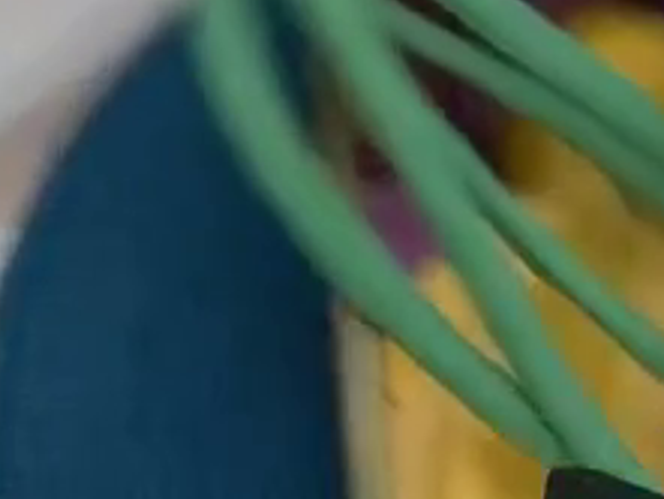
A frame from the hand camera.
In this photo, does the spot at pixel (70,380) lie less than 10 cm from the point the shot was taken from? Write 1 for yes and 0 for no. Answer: 0
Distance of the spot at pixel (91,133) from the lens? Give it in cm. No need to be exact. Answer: It's 29 cm away.
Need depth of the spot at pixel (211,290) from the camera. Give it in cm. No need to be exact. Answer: I'd estimate 28 cm.
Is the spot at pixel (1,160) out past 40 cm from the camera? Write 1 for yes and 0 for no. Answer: 0
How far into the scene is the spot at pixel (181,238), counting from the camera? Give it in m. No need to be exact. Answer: Depth: 0.28 m.
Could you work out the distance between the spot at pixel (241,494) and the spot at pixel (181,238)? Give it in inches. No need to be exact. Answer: My estimate is 3 in.
